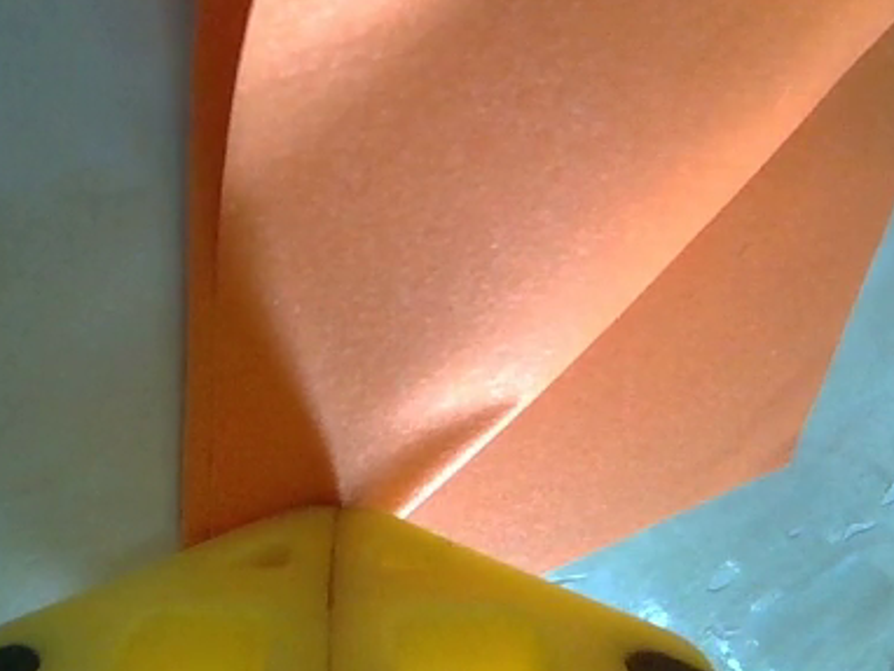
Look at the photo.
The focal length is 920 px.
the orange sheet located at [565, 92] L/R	right
